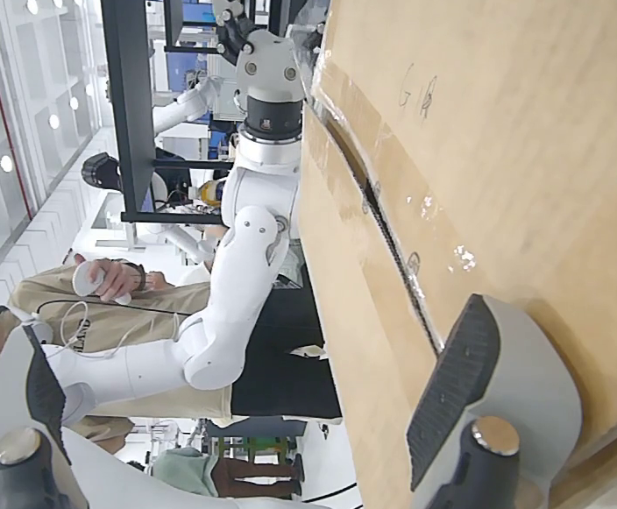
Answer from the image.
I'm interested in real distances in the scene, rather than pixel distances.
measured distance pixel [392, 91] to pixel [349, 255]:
8.7cm
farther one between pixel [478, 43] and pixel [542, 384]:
pixel [478, 43]
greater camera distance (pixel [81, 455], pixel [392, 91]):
pixel [81, 455]
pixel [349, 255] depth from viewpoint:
23.1cm
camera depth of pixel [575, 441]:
7.7cm
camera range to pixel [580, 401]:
8.1cm
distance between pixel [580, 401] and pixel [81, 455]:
55.4cm
